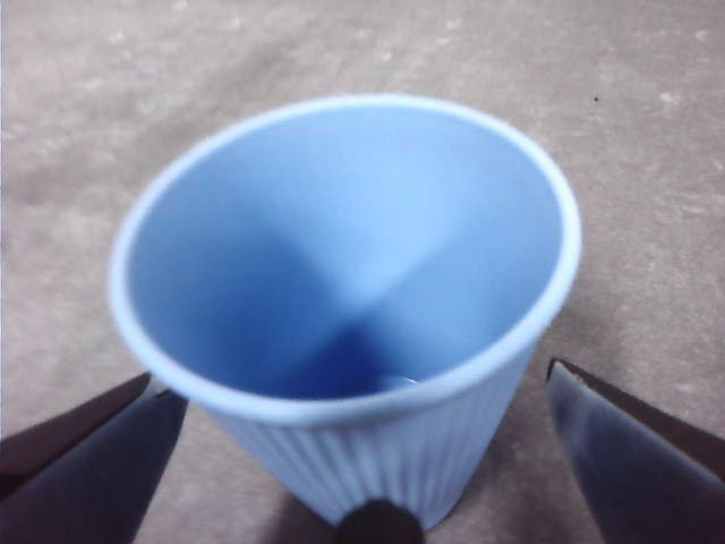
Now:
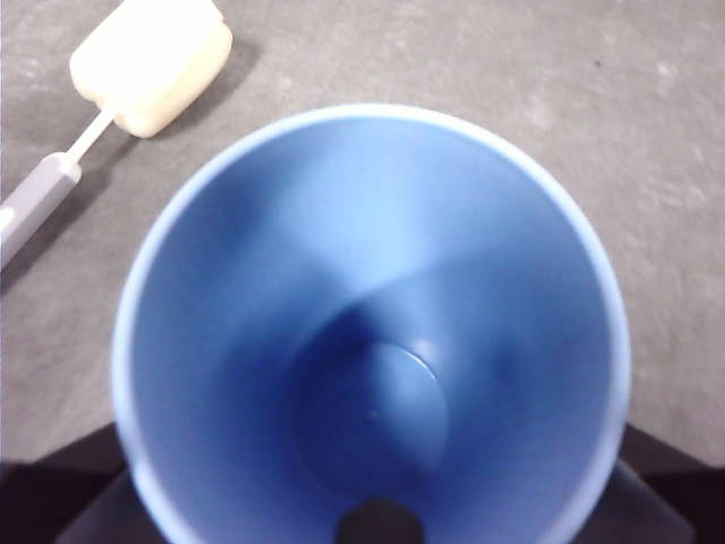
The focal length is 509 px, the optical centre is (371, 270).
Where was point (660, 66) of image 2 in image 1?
[663, 95]
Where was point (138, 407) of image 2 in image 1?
on the gripper
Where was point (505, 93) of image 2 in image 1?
hidden
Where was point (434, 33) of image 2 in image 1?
[428, 90]
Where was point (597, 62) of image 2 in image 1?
[595, 98]
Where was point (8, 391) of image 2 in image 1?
out of view
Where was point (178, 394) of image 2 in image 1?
moved
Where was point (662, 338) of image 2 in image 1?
[706, 349]
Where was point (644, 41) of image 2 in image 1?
[642, 77]
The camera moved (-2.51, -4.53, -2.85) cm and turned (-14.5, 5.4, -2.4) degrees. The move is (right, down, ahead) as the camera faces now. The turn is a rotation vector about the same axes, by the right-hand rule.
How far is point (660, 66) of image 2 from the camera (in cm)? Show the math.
Match in image 1: (663, 95)
Lens distortion: small
Without the rotation = (663, 95) rotated by (14.5, -5.4, 2.4) degrees = (644, -39)
Parallax in y = -39 - 66 = -105 px
Pixels from centre = -39 - 270 = -309 px
Depth = (focal length * move down - pixels from centre * move ahead) / parallax = (509 * (-4.53) - (-309) * (-2.85)) / (-105) = (-2305.77 - 880.65) / (-105) = -3186.42 / (-105) = 30.3 cm
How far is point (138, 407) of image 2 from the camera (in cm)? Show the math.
Match in image 1: it moves with the camera, so can't triangulate
Depth: about 7.3 cm
